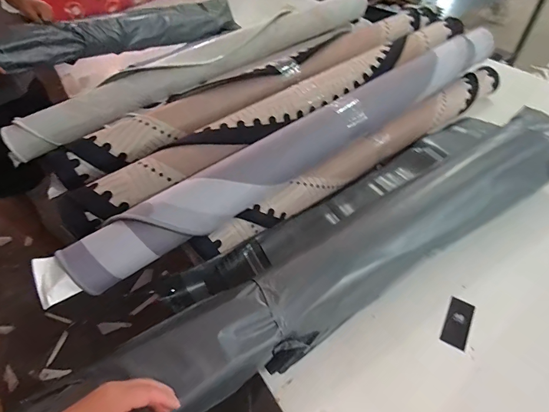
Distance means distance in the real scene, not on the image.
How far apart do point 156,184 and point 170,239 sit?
0.157m

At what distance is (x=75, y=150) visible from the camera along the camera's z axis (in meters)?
0.723

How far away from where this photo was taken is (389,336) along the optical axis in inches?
22.00

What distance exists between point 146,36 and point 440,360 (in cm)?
137.1

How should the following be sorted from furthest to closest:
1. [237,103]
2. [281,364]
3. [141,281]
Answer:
[141,281] > [237,103] > [281,364]

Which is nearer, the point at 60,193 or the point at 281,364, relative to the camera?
the point at 281,364

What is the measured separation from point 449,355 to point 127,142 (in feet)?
2.430

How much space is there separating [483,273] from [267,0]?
1.854 meters

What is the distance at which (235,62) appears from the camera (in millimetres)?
1001

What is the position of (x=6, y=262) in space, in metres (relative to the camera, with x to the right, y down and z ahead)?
(-1.434, 0.301, 1.809)

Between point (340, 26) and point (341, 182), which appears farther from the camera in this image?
point (340, 26)

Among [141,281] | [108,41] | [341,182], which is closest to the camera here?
[341,182]

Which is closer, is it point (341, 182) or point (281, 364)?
point (281, 364)

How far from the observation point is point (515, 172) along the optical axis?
62.6cm

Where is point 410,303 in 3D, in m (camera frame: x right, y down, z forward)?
(0.238, 0.171, 0.593)

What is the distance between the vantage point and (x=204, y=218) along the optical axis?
1.913 feet

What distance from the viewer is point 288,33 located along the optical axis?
42.79 inches

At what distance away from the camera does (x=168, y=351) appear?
1.510ft

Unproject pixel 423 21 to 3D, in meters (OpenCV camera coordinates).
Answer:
(0.468, -0.579, 1.059)

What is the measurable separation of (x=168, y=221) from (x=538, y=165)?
0.687 meters

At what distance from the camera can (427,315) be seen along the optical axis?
0.583 metres

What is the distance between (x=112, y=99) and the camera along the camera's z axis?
904 mm

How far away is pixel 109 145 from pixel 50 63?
2.150 feet
